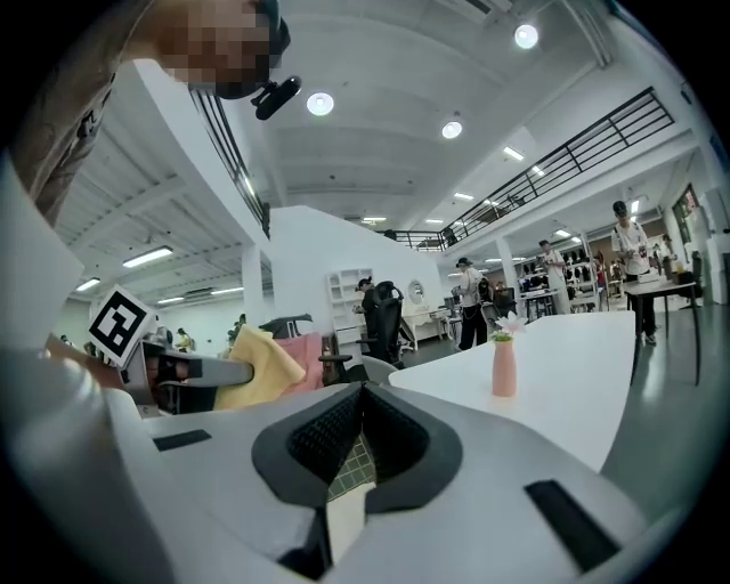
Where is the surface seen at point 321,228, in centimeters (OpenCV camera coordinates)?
(-98.2, -142.4, 351.7)

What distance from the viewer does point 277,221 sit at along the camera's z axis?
330.2 cm

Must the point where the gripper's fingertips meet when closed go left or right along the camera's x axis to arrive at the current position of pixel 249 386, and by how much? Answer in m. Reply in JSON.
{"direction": "left", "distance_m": 0.135}

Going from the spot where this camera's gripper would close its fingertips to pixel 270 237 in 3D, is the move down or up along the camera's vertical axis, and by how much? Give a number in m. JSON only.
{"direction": "up", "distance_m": 1.236}

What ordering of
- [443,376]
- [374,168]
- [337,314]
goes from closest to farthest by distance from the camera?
[443,376] < [337,314] < [374,168]

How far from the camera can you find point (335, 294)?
3334mm

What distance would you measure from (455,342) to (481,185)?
6285mm

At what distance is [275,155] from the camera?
3.693 meters

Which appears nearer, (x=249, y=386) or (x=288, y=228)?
(x=249, y=386)

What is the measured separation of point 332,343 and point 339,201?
19.949 ft

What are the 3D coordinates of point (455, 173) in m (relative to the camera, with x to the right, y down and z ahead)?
(3.020, -4.084, 4.728)

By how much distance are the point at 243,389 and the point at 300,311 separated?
3224 mm

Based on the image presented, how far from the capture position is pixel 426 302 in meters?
3.923

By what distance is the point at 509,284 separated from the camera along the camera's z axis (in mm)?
3768

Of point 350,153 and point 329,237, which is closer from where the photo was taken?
point 329,237

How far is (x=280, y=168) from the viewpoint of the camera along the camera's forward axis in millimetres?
4315

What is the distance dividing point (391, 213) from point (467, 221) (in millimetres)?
3716

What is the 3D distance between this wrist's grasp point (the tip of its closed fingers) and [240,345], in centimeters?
17.5

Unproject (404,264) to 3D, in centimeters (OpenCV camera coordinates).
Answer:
(88.7, -71.1, 393.2)

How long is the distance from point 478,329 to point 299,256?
11.795 ft

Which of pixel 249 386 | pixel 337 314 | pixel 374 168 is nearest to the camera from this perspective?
pixel 249 386

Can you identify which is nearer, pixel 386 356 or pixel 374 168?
pixel 386 356

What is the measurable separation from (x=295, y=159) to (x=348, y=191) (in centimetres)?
235.4

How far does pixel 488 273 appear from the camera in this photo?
606.2 centimetres

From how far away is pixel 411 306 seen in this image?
3.787m

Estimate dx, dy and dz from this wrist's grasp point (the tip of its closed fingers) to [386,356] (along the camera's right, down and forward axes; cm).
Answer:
(13.5, 35.2, 97.2)

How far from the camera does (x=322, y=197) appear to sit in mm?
6238
